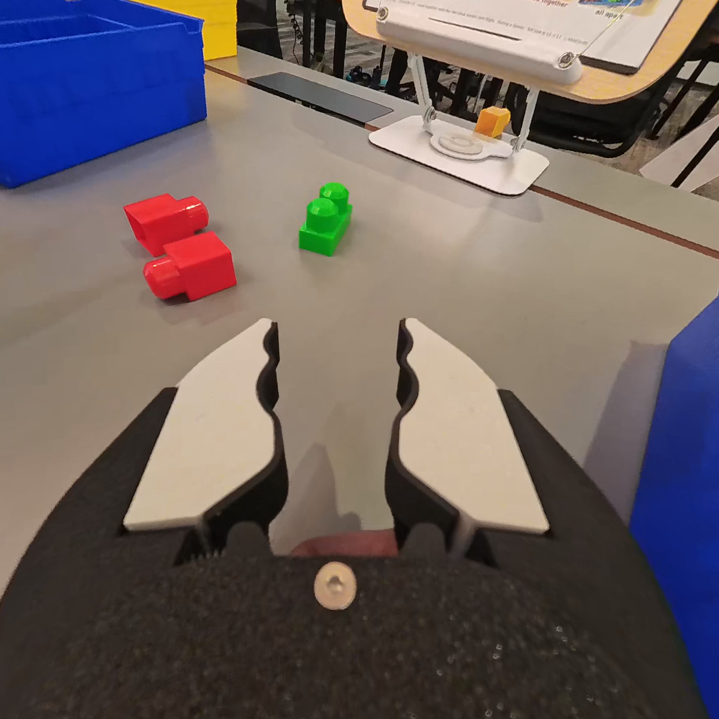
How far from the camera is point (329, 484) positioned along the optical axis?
0.185 meters

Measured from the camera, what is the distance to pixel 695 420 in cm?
18.9

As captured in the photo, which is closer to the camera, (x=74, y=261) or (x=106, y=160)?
(x=74, y=261)

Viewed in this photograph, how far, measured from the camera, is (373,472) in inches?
7.57

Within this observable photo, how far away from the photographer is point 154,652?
0.043m

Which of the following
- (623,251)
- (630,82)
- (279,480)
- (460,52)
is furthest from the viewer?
(623,251)

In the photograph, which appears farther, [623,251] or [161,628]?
[623,251]

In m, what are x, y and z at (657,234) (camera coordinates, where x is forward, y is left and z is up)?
(0.408, -0.336, 0.143)

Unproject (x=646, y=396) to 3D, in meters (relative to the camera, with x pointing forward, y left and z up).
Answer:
(0.254, -0.199, -0.025)

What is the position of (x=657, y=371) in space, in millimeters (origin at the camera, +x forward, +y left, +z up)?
(271, -220, -8)

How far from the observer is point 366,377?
23.0 centimetres

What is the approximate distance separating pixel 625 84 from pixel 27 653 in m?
0.471

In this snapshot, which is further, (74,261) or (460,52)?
(460,52)

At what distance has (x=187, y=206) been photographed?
275 millimetres

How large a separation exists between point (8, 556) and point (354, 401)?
0.579 feet

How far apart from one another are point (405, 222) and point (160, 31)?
0.332 m

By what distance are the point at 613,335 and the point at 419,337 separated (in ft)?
0.836

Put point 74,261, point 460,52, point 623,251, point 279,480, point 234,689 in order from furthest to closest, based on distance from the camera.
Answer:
point 623,251 > point 460,52 > point 74,261 > point 279,480 > point 234,689

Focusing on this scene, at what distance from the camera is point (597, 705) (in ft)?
0.140

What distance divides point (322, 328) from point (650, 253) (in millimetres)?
368

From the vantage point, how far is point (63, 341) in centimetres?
21.2

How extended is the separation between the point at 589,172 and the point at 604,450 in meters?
0.459

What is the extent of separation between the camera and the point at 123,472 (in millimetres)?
67
